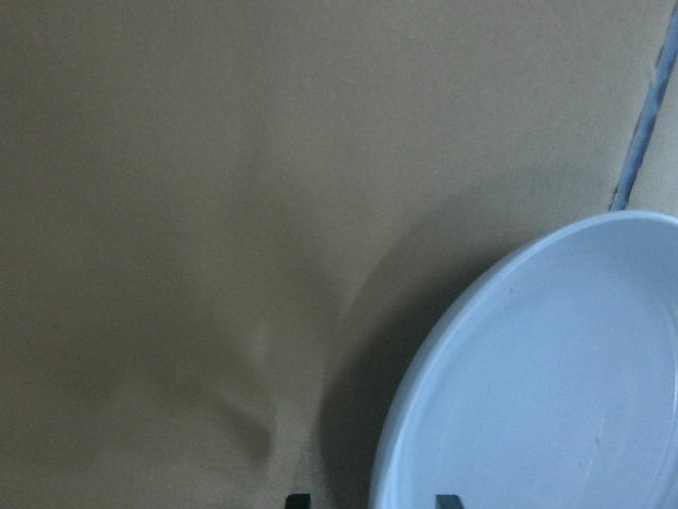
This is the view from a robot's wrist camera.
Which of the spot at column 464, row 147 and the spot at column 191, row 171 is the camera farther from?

the spot at column 464, row 147

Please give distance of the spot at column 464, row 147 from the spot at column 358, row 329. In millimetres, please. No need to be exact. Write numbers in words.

seventy-four millimetres

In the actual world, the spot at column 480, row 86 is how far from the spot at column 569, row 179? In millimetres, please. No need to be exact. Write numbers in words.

fifty-six millimetres

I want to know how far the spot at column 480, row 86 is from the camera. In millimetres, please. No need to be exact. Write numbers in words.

one hundred seventy-three millimetres

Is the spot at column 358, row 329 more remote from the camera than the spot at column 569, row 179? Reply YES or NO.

NO

